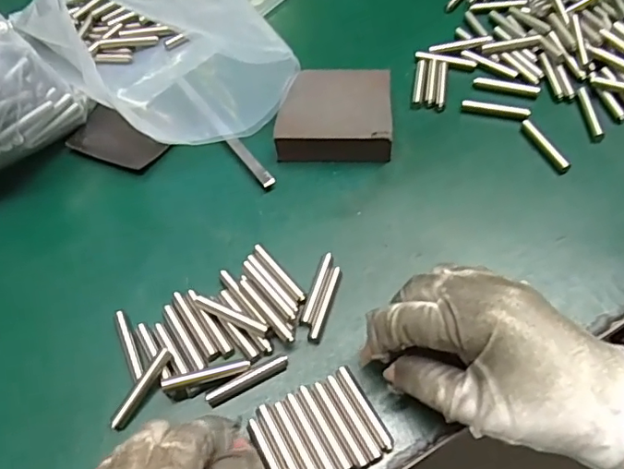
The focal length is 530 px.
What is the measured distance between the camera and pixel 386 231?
1.144 feet

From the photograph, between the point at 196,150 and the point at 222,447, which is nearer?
the point at 222,447

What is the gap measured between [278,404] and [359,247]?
111 millimetres

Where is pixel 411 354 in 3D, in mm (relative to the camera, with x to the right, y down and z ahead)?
(49, 59, 264)

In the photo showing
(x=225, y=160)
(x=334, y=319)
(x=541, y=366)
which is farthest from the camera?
(x=225, y=160)

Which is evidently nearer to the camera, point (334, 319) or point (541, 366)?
point (541, 366)

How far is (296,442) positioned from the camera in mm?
273

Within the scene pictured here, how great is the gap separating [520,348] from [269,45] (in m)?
0.260

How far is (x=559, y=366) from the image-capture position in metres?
0.227

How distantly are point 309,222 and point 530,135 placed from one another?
0.566ft

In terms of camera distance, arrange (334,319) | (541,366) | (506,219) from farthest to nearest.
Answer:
1. (506,219)
2. (334,319)
3. (541,366)

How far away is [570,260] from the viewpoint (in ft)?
1.086

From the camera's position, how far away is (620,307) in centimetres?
30.8

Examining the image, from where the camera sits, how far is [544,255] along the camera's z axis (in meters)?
0.335

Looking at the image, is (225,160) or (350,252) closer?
(350,252)

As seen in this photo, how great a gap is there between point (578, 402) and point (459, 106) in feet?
0.811

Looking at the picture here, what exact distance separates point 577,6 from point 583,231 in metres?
0.217

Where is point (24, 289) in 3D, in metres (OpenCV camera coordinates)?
(-0.187, 0.036, 0.347)

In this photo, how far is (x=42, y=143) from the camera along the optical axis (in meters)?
0.385

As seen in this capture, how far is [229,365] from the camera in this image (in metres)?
0.297

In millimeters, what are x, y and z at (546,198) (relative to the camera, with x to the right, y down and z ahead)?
(158, -24, 359)

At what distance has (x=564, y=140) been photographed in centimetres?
38.6

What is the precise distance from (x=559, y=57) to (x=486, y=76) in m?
0.058
